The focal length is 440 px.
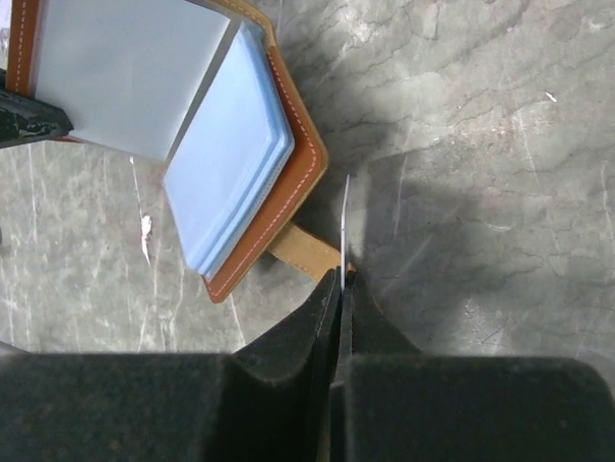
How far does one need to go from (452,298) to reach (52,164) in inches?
13.78

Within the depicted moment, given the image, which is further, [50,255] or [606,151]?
[50,255]

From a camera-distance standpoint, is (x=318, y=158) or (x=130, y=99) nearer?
(x=318, y=158)

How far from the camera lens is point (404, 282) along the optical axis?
168mm

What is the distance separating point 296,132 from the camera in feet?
0.503

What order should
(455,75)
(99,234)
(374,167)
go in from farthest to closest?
(99,234)
(374,167)
(455,75)

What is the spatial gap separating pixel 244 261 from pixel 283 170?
4.6cm

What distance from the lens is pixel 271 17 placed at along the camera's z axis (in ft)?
0.635

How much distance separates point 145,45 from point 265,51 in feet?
0.166

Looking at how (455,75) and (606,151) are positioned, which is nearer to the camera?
(606,151)

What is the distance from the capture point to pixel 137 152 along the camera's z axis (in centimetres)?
23.1

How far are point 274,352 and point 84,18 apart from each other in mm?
157

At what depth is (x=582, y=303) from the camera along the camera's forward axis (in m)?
0.125

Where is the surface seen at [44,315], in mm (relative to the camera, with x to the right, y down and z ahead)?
(-248, 81, 452)

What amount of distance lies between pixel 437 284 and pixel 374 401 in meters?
0.135

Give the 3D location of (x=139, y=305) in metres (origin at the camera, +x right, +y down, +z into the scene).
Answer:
(-0.114, 0.051, 0.319)

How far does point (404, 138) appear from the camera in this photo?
15.9cm

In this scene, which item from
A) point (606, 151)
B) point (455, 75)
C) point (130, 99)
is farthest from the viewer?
point (130, 99)

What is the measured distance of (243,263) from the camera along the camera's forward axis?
0.186m

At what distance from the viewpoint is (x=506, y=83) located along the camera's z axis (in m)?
0.131

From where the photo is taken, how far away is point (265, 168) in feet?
0.517

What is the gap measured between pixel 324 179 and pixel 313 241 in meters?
0.027

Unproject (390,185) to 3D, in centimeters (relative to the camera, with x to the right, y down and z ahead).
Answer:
(3.2, -1.7, 16.5)
